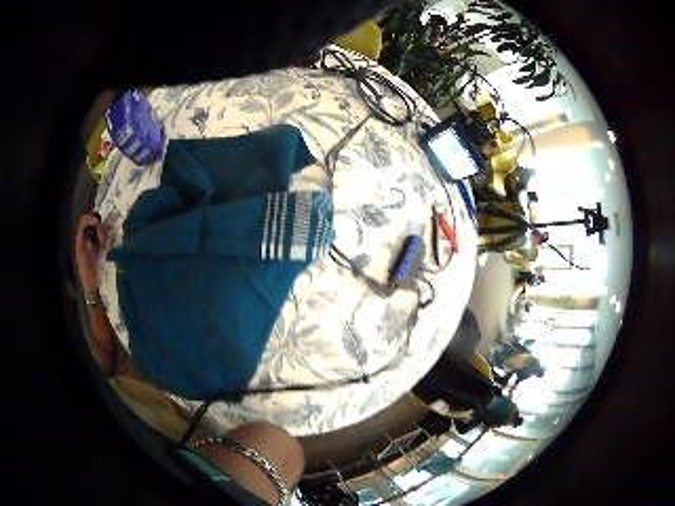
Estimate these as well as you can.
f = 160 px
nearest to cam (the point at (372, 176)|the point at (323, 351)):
point at (323, 351)
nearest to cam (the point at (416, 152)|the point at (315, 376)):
point at (315, 376)
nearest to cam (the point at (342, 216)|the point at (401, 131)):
point at (342, 216)
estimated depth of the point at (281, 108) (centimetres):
17.9
